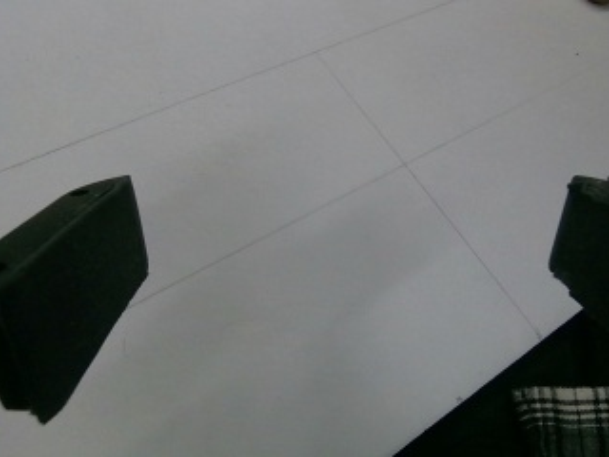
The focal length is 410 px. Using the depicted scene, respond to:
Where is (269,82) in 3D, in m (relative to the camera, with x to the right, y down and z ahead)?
(-0.020, -0.084, 0.240)

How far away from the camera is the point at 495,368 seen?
0.587 ft

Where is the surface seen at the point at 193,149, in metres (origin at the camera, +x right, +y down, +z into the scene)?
(-0.057, -0.041, 0.217)

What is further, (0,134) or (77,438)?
(0,134)

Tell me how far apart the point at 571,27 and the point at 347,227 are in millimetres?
228

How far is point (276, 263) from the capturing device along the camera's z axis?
193 mm

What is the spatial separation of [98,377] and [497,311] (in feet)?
0.577

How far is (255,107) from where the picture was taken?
0.759 ft

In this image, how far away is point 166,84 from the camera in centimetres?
23.4

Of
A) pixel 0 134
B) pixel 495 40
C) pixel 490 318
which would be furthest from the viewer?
pixel 495 40

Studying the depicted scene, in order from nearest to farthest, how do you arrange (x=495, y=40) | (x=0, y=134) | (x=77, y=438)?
(x=77, y=438) → (x=0, y=134) → (x=495, y=40)

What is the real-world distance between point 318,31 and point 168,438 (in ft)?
0.775

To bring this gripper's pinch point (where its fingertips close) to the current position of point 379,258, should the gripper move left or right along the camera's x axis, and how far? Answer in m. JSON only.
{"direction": "right", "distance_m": 0.027}

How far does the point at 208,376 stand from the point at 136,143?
123mm

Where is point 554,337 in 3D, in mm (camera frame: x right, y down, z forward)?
(119, 52, 190)

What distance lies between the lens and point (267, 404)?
0.167 m

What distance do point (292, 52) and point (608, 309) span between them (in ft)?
0.737

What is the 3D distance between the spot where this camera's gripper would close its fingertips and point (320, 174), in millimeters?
111

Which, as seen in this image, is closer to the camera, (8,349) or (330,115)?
(8,349)

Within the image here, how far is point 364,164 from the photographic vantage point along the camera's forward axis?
22.0 centimetres

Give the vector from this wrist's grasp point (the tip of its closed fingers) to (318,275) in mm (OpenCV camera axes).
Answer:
(-2, 26, 85)

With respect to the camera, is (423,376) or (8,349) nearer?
(8,349)

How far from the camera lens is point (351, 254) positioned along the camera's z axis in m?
0.197

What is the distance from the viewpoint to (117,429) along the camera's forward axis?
0.160 metres

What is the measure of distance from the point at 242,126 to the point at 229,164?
0.083 feet

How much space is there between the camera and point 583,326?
0.192 metres

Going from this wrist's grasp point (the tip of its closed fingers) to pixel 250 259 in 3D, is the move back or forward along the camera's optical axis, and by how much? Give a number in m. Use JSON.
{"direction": "forward", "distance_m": 0.086}
